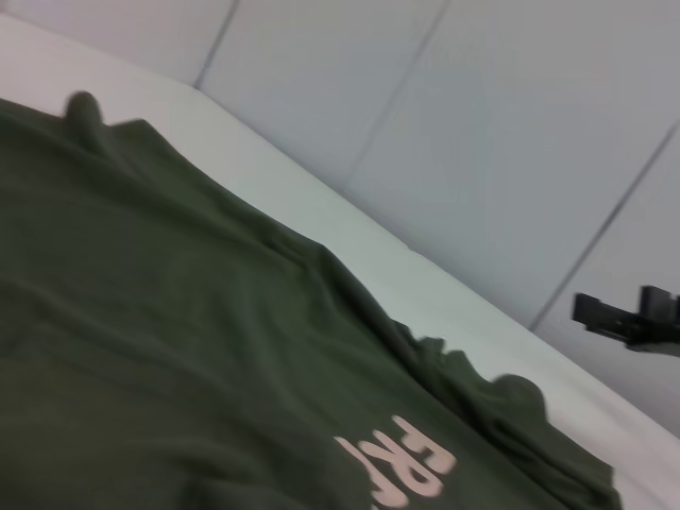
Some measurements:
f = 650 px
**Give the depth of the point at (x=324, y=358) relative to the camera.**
45.0 centimeters

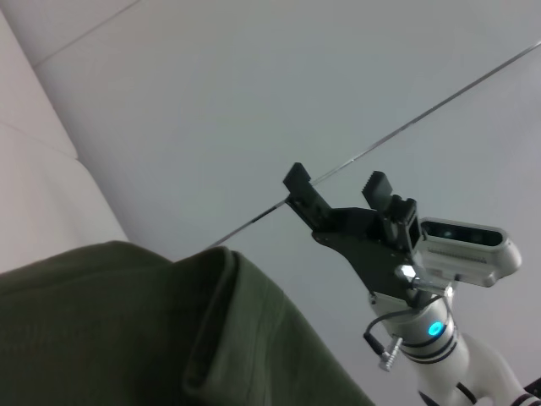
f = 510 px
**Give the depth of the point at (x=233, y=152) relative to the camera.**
79.8 centimeters

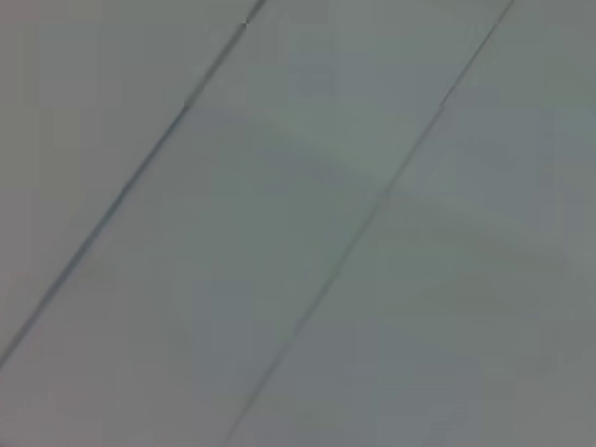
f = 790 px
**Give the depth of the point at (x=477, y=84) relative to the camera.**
118.7 centimeters

